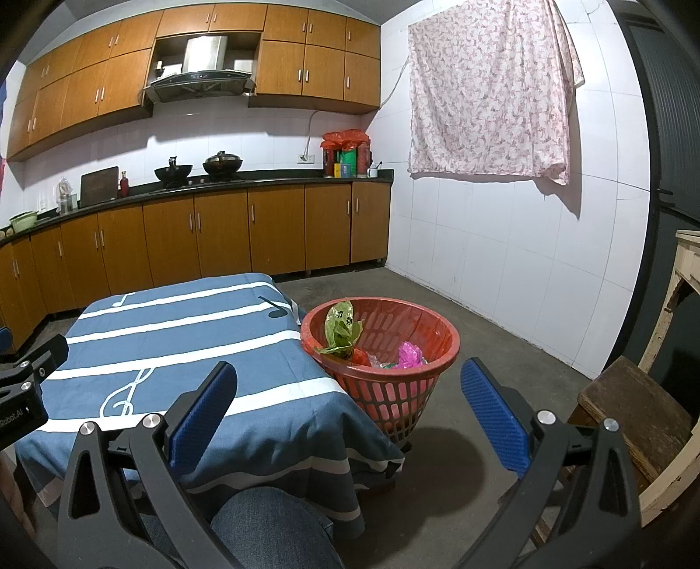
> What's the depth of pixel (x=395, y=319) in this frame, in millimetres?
586 mm.
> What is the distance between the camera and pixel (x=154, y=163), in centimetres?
161.4 cm.
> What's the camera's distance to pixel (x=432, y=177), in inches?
67.1 in.
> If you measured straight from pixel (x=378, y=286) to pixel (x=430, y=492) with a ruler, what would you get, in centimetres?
154.6 cm.
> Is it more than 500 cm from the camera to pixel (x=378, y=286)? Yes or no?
No.
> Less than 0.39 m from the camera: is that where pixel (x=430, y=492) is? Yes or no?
No.
